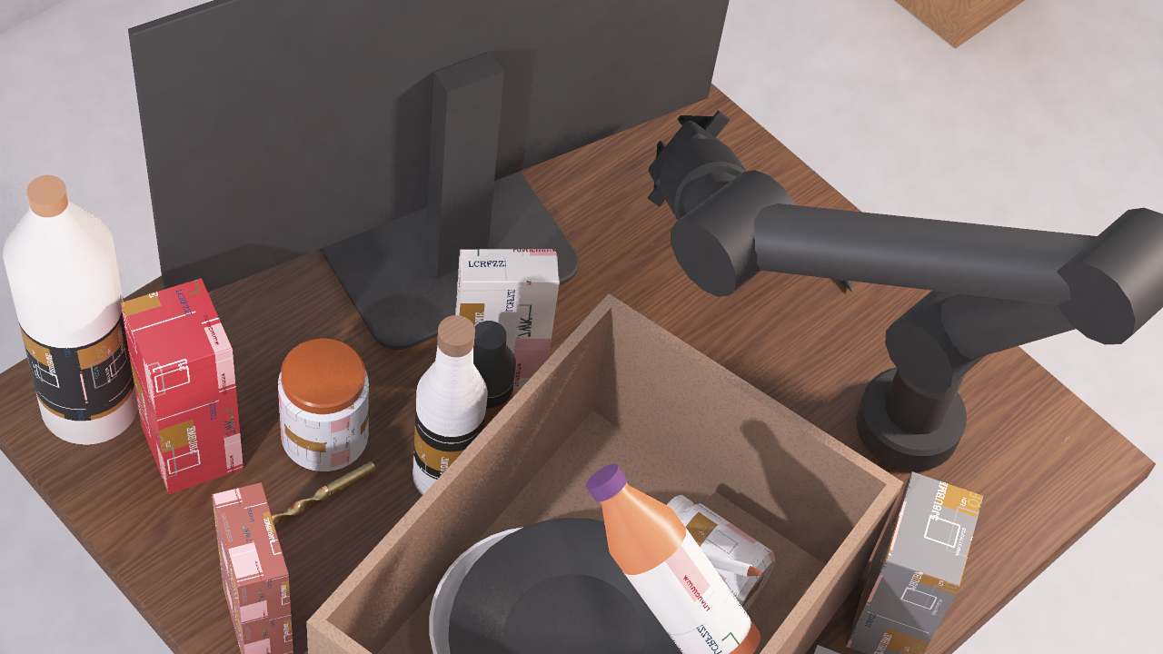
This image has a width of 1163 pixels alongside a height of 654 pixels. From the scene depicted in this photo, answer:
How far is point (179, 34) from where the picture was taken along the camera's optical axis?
1.507 m

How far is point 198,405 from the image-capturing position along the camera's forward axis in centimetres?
167.3

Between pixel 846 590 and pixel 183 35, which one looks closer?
pixel 183 35

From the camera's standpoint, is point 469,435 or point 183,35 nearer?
point 183,35

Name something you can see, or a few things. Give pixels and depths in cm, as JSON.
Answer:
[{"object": "jar", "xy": [323, 404], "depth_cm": 170.5}]

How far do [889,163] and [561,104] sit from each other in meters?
1.477

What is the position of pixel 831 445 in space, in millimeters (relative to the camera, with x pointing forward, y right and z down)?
(1658, 208, 99)

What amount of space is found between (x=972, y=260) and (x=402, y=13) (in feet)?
1.640

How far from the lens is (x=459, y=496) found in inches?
64.73

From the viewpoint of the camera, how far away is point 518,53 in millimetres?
1749

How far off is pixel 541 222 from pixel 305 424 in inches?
14.27

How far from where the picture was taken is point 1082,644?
9.061 feet

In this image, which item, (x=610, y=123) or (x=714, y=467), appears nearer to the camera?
(x=714, y=467)

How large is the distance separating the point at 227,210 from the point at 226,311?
19.9cm

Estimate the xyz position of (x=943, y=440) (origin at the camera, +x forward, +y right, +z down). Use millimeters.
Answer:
(1833, 333, 104)

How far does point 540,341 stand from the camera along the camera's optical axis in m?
1.801

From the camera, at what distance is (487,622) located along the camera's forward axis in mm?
1644

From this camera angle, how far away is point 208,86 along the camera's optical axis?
1570mm
